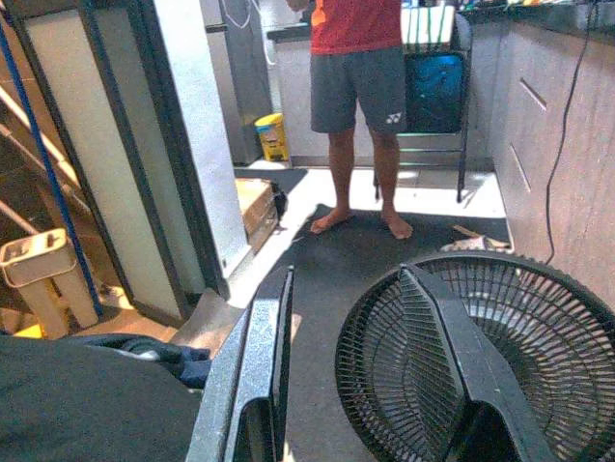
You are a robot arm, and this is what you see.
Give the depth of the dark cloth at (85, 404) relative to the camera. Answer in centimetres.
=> 20.2 centimetres from the camera.
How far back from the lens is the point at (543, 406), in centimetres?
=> Roughly 42.7 centimetres.
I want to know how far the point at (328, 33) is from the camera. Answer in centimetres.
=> I'd say 122.0 centimetres.
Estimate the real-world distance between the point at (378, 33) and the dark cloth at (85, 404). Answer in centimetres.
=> Around 125.6 centimetres, point to point.
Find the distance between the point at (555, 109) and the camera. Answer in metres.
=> Somewhere near 0.882 metres.
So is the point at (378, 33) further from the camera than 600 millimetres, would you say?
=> yes
